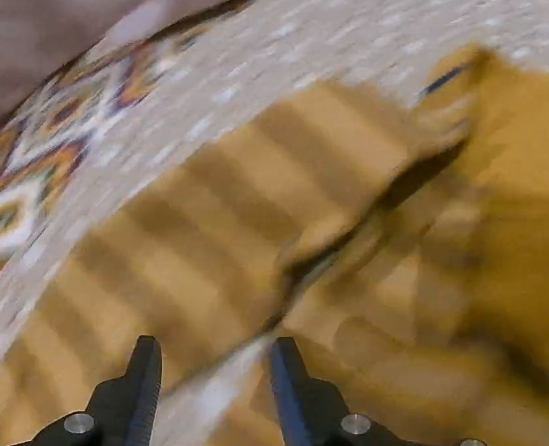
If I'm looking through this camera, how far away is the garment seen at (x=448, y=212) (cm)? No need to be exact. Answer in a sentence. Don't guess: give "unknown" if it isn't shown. Its depth is about 18 centimeters.
